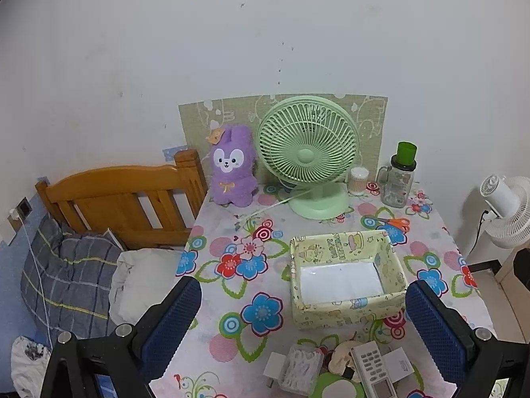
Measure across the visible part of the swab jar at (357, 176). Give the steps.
Real span ≈ 8.9 cm
Edges: (356, 195), (359, 166)
Apparent span = √((359 − 356)² + (195 − 166)²) = 29 px
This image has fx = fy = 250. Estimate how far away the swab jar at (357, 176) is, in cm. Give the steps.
Depth = focal length × real span ÷ apparent span = 250 × 8.9 ÷ 29 = 76.7 cm
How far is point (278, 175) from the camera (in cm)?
56.6
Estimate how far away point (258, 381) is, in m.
0.34
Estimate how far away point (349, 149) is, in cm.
48.5
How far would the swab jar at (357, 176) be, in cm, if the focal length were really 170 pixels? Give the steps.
Depth = focal length × real span ÷ apparent span = 170 × 8.9 ÷ 29 = 52.2 cm
